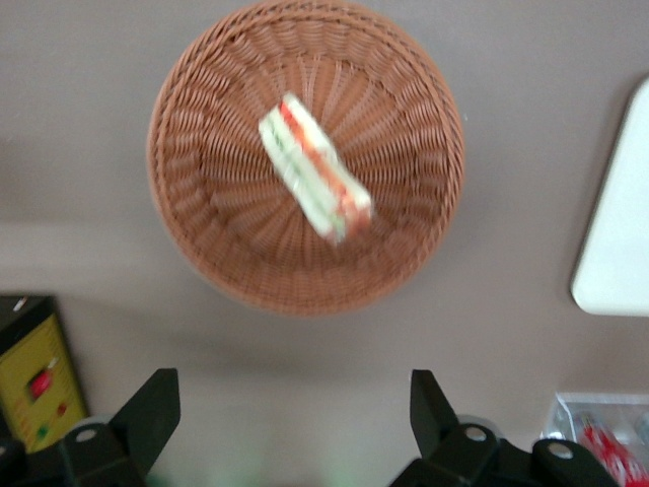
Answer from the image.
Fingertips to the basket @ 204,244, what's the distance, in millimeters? 274 millimeters
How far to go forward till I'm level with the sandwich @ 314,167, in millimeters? 175 millimeters
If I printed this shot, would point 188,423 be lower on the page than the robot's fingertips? yes
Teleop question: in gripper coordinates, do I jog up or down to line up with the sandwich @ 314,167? up
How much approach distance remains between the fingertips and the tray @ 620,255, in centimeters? 28.3 centimeters
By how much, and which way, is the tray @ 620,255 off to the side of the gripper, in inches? right: 13.7 inches
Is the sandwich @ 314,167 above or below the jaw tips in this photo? above
